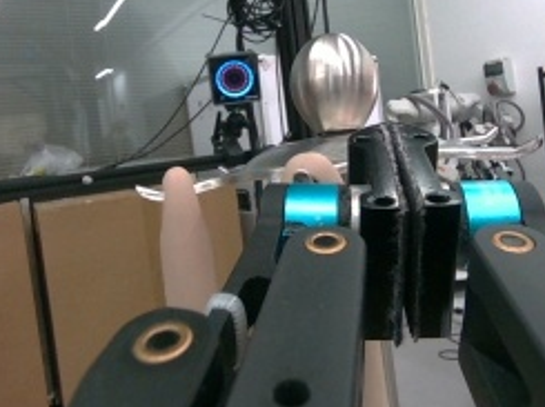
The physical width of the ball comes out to 0.031 metres.
